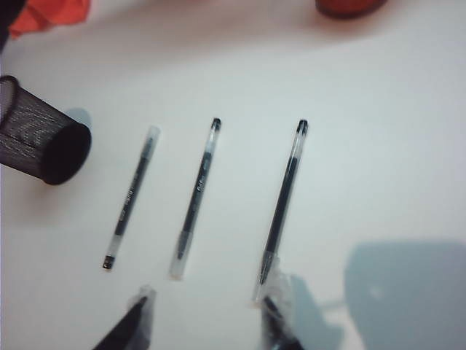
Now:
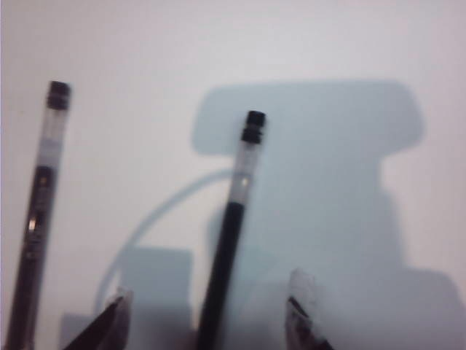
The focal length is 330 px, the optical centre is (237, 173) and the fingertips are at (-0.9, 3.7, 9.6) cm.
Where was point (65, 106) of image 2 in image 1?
[218, 128]
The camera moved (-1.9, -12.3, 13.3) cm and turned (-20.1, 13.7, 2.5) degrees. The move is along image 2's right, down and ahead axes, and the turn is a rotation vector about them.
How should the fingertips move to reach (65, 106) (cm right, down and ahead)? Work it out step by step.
Match in image 1: (218, 128)
Lens distortion: small
With the camera's turn undone = (218, 128) rotated by (20.1, -13.7, -2.5) degrees = (122, -5)
Shift in y = -5 - 106 = -111 px
Pixels from centre = -5 - 173 = -178 px
Depth = (focal length * move down - pixels from centre * move ahead) / shift = (330 * (-12.3) - (-178) * 13.3) / (-111) = (-4059 - (-2367.4)) / (-111) = -1691.6 / (-111) = 15.2 cm
Right of the camera = (x - centre x) * depth / focal length = (65 - 237) * 15.2 / 330 = -7.9 cm
Down from the camera = (y - centre y) * depth / focal length = (106 - 173) * 15.2 / 330 = -3.1 cm
From the fingertips = (right, down, depth) - fingertips = (-7.9, -3.1, 15.2) - (-0.9, 3.7, 9.6) = (-7.0, -6.8, 5.6) cm
Between the fingers? no
